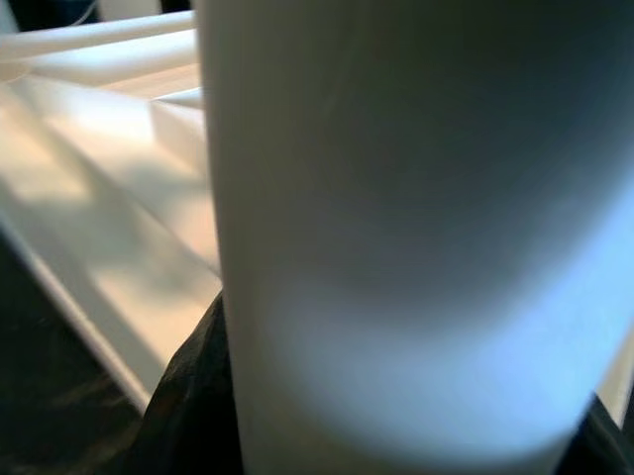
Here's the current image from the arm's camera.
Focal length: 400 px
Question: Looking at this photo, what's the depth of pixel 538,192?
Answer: 40 millimetres

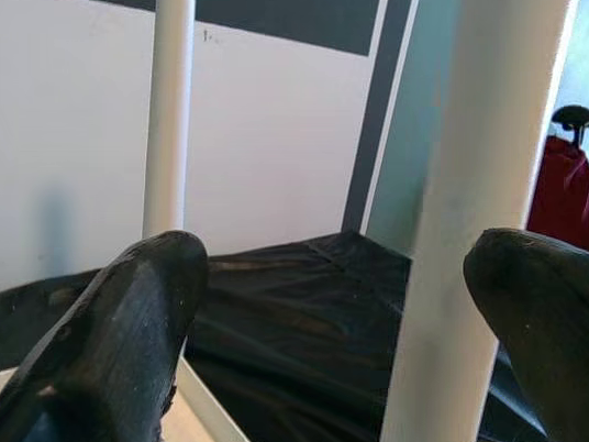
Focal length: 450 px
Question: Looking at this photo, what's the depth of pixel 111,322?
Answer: 63 millimetres

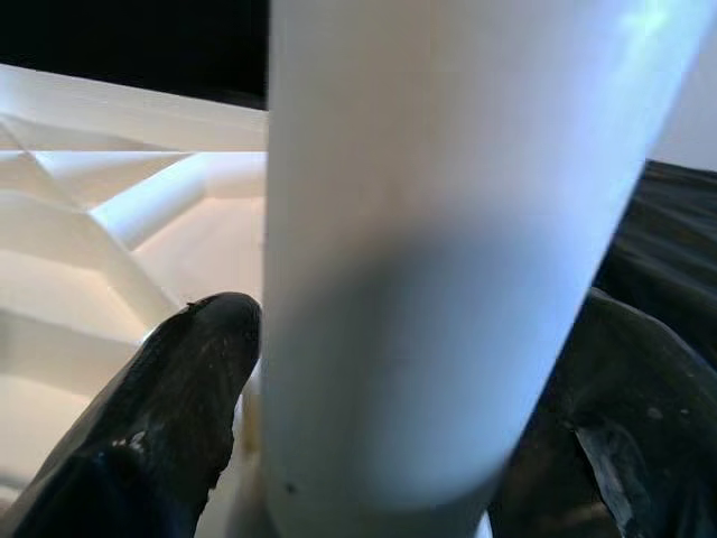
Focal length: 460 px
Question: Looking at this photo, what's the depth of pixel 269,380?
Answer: 74 millimetres

